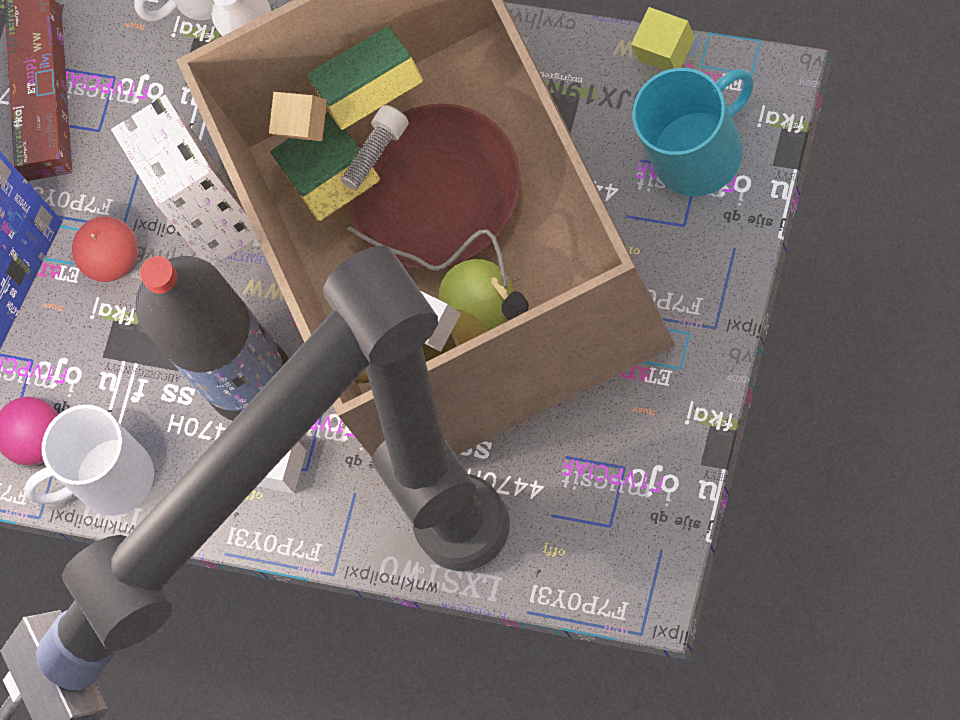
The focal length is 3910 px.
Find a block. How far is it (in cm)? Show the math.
Location: (662, 40)
Edge pixels: (638, 29), (687, 52)
Span in pixels = √((687 − 638)² + (52 − 29)²) = 54 px
Real span ≈ 5.5 cm
Distance = focal length × real span / span in pixels = 3910 × 5.5 / 54 = 398.2 cm
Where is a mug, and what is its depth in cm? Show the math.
Location: (691, 128)
Edge pixels: (636, 131), (737, 132)
Span in pixels = √((737 − 636)² + (132 − 131)²) = 101 px
Real span ≈ 9.6 cm
Distance = focal length × real span / span in pixels = 3910 × 9.6 / 101 = 371.6 cm
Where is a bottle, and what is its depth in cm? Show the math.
Location: (206, 331)
Edge pixels: (169, 358), (238, 296)
Span in pixels = √((238 − 169)² + (358 − 296)²) = 93 px
Real span ≈ 8.6 cm
Distance = focal length × real span / span in pixels = 3910 × 8.6 / 93 = 361.6 cm
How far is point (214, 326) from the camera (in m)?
3.580
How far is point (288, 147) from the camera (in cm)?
381.2
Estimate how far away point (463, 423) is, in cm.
367.7
